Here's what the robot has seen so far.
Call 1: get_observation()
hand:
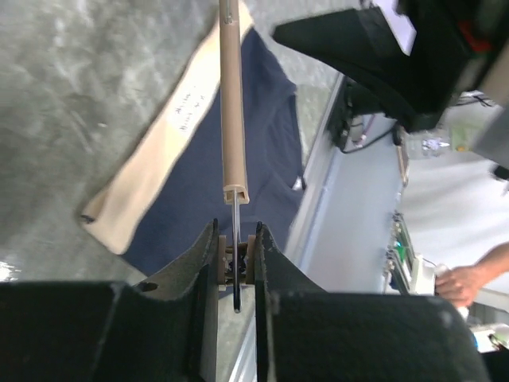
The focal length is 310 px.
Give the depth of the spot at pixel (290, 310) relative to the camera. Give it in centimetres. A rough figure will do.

3

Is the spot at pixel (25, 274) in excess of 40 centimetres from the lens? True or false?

false

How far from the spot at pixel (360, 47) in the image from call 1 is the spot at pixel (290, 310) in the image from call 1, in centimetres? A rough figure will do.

21

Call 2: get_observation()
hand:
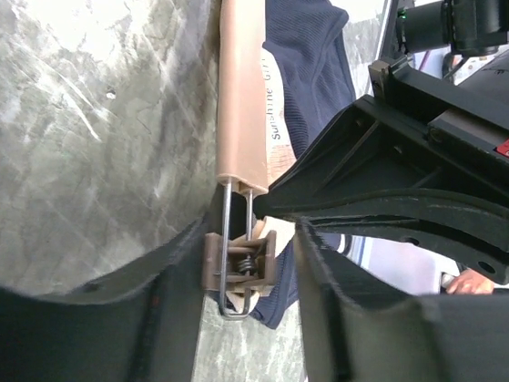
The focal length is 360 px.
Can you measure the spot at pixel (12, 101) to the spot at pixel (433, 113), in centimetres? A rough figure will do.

17

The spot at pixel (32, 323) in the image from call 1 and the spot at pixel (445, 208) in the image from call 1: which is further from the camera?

spot at pixel (445, 208) in the image from call 1

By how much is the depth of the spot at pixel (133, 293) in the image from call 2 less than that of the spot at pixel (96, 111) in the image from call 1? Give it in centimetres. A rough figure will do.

15

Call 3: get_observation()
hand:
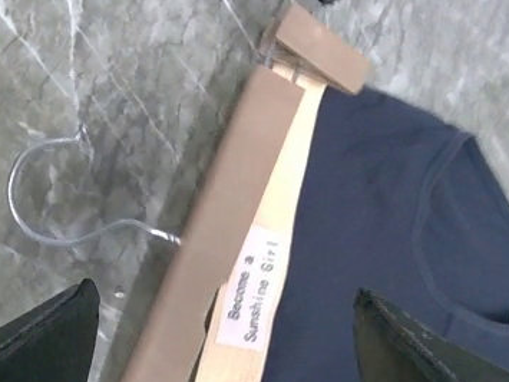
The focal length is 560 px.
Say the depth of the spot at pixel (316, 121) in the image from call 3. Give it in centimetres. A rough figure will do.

33

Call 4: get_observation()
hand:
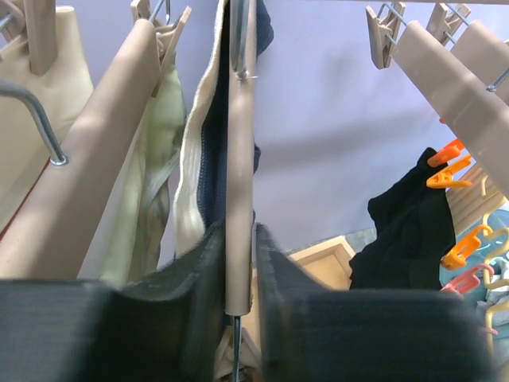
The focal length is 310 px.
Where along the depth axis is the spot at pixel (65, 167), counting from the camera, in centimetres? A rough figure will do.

9

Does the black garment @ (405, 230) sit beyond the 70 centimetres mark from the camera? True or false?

false

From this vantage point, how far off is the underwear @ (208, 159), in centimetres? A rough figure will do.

14

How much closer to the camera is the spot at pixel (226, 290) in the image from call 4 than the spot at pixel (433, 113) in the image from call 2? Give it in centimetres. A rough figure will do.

3

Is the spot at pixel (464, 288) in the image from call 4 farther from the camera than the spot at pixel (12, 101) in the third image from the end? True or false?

true

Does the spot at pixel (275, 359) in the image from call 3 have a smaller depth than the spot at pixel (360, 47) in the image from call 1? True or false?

false

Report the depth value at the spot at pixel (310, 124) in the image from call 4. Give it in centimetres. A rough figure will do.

41

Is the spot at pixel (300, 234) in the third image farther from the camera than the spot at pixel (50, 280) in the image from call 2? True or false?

true

